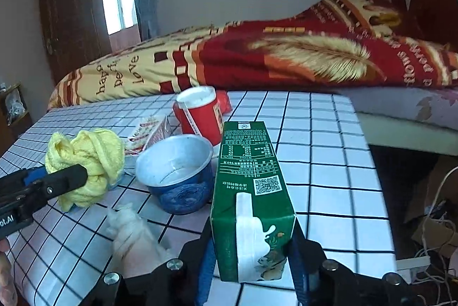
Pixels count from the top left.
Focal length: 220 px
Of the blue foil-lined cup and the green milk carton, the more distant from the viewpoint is the blue foil-lined cup.
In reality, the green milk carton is 3.7 centimetres wide.
